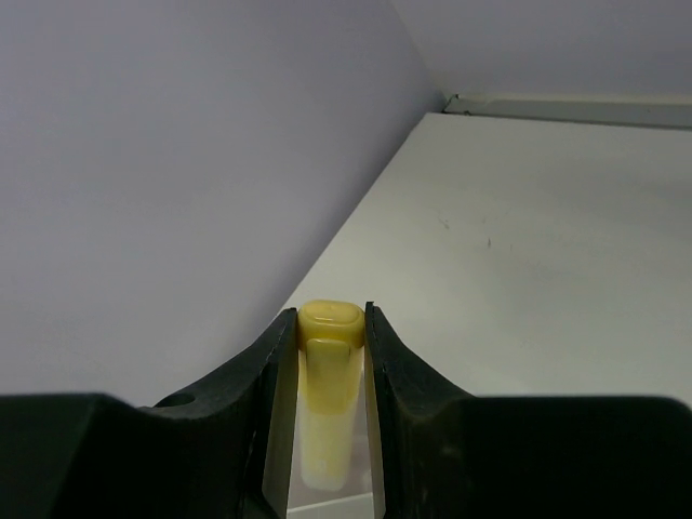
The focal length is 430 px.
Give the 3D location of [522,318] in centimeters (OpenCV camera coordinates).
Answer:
(12.6, 4.0, 30.8)

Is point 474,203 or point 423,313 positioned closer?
point 423,313

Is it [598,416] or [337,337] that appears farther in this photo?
[337,337]

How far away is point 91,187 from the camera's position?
1.170 ft

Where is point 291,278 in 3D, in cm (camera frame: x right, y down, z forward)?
(-6.6, 1.8, 49.6)

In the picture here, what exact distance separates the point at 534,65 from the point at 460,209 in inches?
6.41

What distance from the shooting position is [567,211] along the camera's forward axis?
0.335 m

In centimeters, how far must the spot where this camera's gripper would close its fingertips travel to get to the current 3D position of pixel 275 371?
5.9

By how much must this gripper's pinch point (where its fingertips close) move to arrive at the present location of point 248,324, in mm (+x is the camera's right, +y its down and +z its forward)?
(-108, 51, 334)

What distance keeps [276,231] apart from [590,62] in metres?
0.338

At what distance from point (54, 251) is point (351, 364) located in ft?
1.082

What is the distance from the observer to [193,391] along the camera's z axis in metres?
0.080

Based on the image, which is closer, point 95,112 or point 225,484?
point 225,484

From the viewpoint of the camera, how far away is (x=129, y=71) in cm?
34.6

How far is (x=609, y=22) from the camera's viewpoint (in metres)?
0.332

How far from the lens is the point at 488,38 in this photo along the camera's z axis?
0.422m

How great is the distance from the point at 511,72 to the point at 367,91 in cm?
15.3

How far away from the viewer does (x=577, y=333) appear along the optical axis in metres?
0.280

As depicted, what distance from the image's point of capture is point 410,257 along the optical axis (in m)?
0.405

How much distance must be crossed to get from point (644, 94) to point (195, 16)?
389 mm

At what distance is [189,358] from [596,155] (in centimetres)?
43.3

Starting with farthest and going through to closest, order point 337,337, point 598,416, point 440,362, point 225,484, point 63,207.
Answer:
point 63,207
point 440,362
point 337,337
point 225,484
point 598,416

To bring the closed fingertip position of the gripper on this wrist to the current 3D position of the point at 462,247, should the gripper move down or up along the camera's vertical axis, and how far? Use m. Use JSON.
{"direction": "up", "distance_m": 0.033}

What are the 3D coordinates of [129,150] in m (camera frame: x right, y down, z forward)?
(-0.188, -0.096, 0.364)

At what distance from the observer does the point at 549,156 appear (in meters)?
0.374

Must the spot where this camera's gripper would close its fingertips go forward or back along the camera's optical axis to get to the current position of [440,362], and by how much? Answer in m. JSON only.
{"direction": "forward", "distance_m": 0.178}

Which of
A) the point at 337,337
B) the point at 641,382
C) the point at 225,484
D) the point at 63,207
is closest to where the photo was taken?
the point at 225,484
